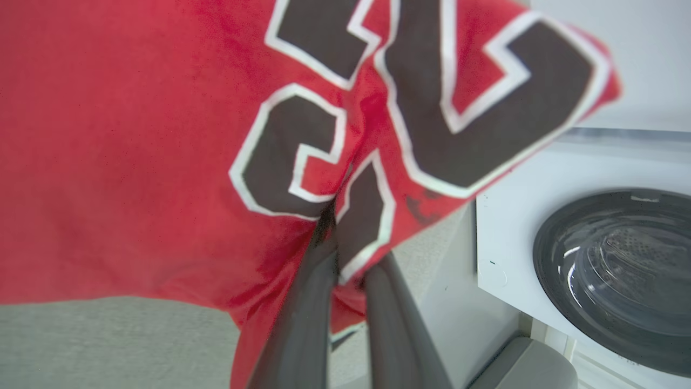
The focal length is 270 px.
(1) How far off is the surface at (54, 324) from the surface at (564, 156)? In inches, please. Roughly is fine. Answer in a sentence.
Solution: I get 29 in.
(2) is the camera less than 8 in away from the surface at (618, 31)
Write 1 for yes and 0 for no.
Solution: 0
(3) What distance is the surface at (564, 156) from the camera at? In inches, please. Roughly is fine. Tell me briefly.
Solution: 21 in or so.
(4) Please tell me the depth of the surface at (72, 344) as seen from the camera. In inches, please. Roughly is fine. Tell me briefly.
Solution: Somewhere near 5 in.
